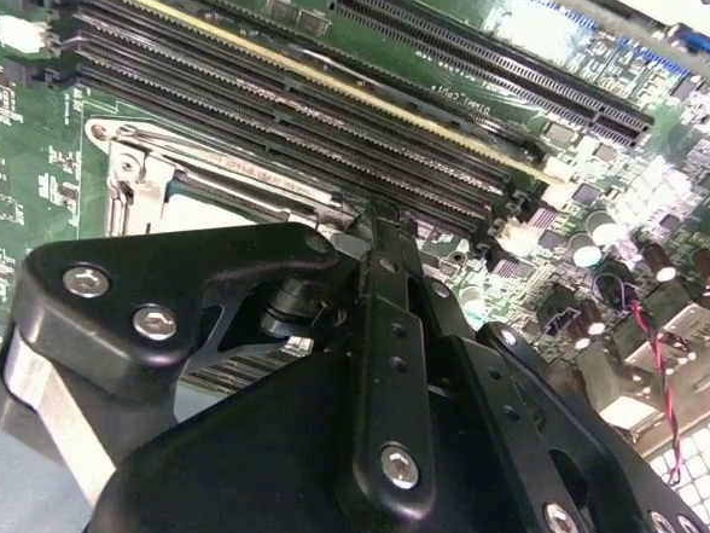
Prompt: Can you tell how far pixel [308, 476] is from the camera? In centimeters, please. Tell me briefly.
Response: 6.4 cm, roughly.

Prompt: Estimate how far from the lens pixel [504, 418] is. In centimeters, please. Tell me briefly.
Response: Looks like 8.1 cm.

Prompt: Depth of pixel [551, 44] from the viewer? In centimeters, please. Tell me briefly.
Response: 12.3 cm from the camera.

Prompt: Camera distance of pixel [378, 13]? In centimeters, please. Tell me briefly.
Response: About 11.4 cm.

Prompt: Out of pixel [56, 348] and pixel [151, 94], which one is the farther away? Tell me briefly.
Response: It's pixel [151, 94].

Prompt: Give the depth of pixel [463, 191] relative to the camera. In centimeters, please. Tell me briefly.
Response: That's 14.7 cm.

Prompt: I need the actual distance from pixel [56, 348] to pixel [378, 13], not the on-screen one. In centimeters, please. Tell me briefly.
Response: 9.9 cm or so.

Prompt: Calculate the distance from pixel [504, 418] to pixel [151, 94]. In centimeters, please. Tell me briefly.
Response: 13.1 cm or so.

